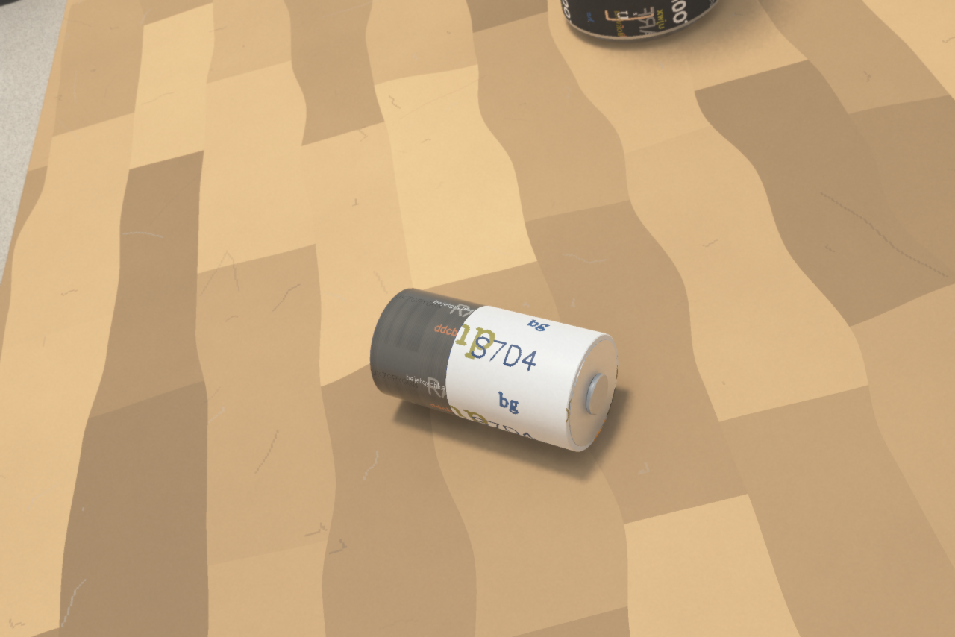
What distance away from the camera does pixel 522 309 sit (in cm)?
26.5

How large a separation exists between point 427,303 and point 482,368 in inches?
0.92

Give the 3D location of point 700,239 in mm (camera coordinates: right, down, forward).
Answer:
(57, -20, 268)

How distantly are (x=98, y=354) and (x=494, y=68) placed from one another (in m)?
0.151

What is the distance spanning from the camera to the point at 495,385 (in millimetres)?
222

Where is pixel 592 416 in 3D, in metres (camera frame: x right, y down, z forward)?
(0.025, 0.021, 0.227)

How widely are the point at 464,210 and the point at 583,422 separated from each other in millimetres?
93

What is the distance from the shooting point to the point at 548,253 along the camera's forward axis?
277 millimetres

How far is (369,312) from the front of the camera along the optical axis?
277 millimetres

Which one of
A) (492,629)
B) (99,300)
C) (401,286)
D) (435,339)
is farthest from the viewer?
(99,300)

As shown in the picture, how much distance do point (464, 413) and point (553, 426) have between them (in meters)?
0.023

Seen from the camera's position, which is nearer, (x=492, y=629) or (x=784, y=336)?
(x=492, y=629)

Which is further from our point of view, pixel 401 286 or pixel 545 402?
pixel 401 286

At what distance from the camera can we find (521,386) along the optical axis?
21.9 centimetres

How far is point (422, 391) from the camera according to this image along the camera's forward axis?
234 mm

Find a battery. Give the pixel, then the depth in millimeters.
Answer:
(495,367), 222 millimeters

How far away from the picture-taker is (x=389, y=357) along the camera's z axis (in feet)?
0.772

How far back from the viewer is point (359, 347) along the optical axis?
269 millimetres
